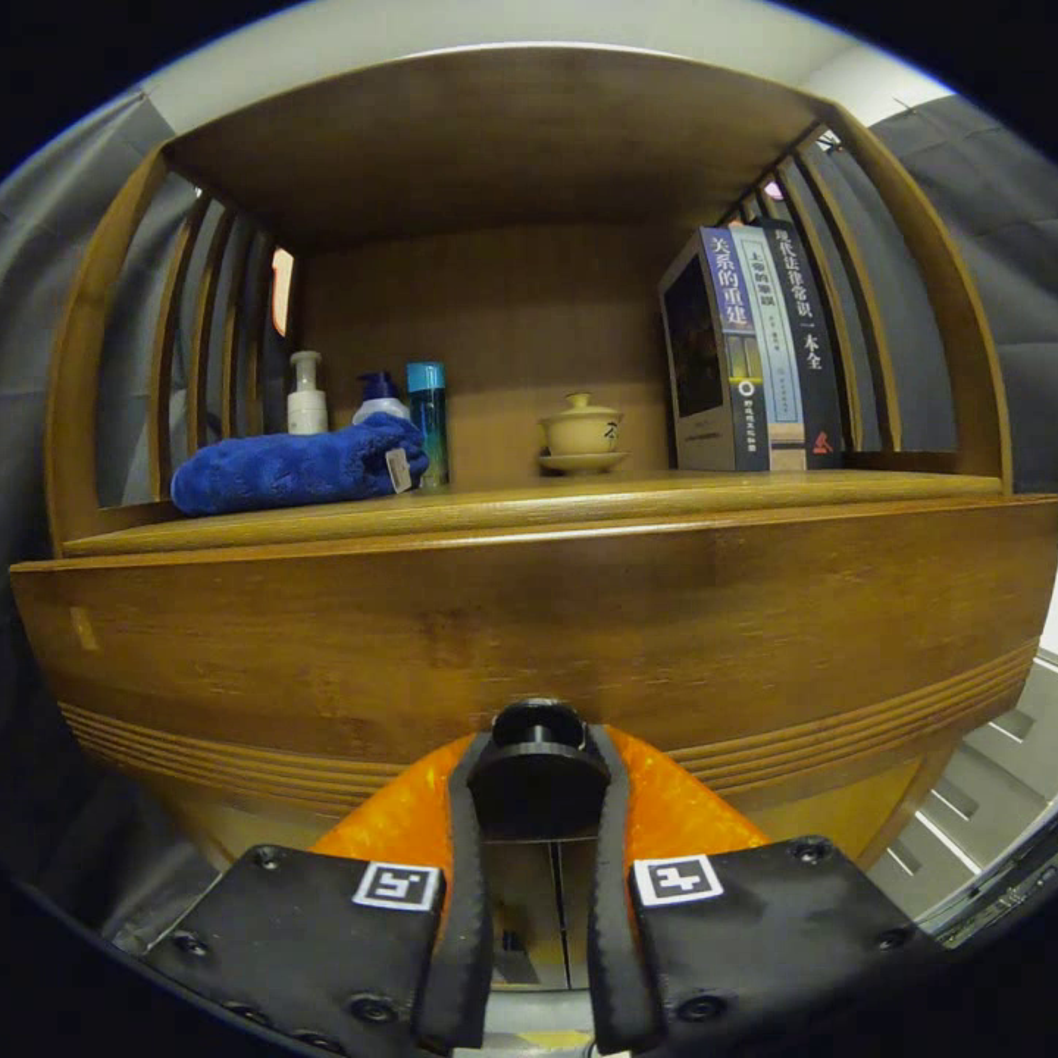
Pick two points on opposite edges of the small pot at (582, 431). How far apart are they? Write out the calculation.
Actual size ≈ 7.9 cm
Edges: (541, 425), (619, 422)
Size in pixels = sqrt((619 - 541)^2 + (425 - 422)^2) = 78 px
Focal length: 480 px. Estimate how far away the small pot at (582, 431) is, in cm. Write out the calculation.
Distance = focal length * actual size / size in pixels = 480 * 7.9 / 78 = 48.6 cm
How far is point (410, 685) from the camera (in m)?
0.15
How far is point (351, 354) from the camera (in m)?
0.53
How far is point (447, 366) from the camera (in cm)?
53.3
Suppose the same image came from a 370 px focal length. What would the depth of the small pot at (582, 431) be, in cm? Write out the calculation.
Distance = focal length * actual size / size in pixels = 370 * 7.9 / 78 = 37.5 cm
